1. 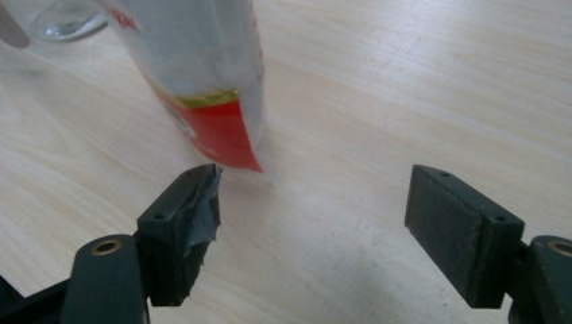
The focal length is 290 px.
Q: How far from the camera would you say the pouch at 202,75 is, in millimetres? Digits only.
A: 96
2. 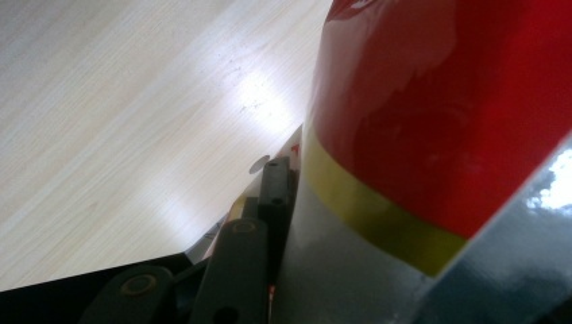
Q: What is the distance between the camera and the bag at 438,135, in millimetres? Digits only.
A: 55
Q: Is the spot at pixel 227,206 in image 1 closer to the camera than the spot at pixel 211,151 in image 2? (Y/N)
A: Y
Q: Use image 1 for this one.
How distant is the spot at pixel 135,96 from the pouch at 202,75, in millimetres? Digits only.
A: 130
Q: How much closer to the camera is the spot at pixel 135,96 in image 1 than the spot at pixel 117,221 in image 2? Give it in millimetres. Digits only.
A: 158
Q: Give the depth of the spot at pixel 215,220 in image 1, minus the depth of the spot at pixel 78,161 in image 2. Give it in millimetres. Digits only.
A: -151
